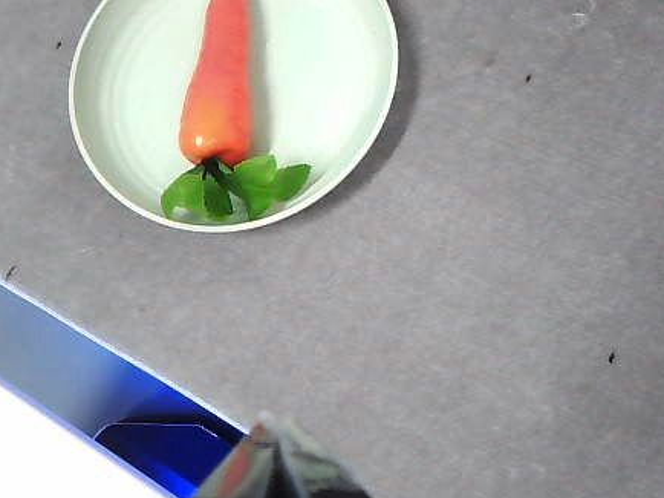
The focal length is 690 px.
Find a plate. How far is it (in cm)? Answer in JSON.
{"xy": [322, 45], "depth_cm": 42.4}
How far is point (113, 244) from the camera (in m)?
0.417
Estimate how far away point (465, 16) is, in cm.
41.2
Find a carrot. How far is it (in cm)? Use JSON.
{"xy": [216, 115], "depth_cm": 38.4}
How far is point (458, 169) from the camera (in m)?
0.389
